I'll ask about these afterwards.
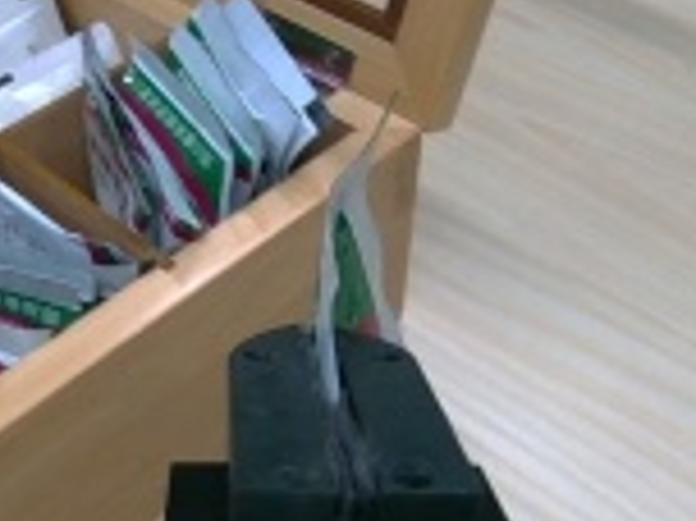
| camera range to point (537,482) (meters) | 0.279 |
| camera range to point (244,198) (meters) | 0.248 |
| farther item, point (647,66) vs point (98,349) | point (647,66) |
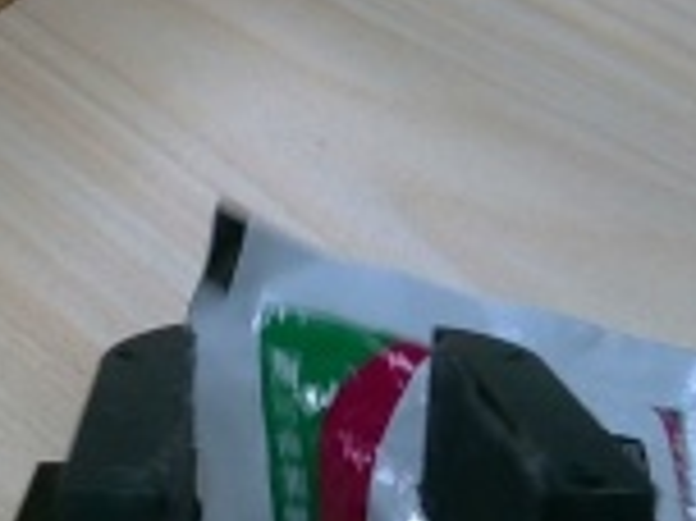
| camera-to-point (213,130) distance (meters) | 0.173 |
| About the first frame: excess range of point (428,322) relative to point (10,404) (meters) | 0.121 |
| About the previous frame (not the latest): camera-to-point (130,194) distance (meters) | 0.247 |
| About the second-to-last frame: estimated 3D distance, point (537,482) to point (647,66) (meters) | 0.212 |
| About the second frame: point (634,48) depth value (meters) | 0.190 |
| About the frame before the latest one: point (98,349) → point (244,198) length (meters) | 0.059 |
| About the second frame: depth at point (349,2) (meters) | 0.193 |
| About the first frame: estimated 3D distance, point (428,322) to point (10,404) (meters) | 0.154 |
